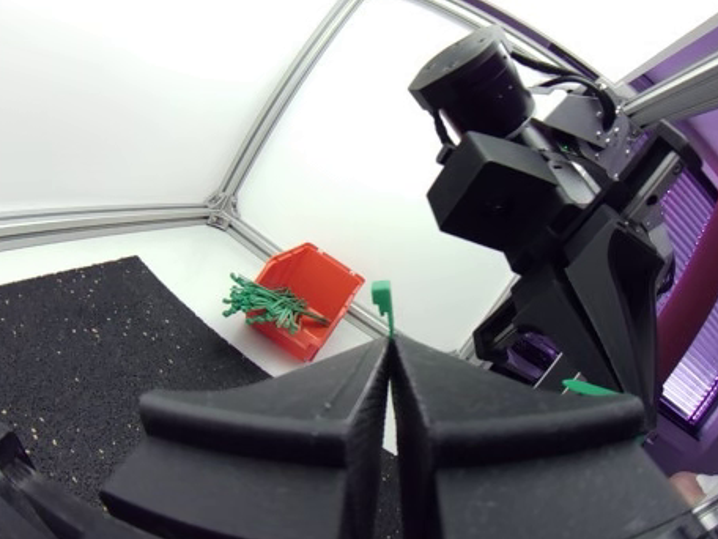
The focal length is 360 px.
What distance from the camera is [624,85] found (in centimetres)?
52.2

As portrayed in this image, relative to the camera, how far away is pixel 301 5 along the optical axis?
619mm

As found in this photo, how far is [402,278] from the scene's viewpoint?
32.22 inches

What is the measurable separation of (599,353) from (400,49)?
0.82 m

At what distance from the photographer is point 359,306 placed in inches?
32.89

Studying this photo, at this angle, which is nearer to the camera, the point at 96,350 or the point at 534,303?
the point at 534,303

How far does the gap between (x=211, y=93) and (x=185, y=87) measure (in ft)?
0.27

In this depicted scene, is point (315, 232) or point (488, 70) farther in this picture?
point (315, 232)

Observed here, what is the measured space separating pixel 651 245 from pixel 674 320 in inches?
91.32

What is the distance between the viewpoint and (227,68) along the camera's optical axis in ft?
1.93

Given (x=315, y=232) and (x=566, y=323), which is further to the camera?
(x=315, y=232)

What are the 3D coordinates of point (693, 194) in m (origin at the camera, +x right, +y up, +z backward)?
(2.637, 0.551, -1.852)

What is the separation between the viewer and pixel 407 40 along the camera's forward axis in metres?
0.71

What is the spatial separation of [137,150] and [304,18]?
0.47m

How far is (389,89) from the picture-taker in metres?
0.75

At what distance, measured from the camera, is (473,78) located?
160mm

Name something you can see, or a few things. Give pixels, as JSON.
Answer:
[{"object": "tie", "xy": [383, 295]}]

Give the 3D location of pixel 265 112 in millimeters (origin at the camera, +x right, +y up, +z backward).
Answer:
(-233, 374, -786)
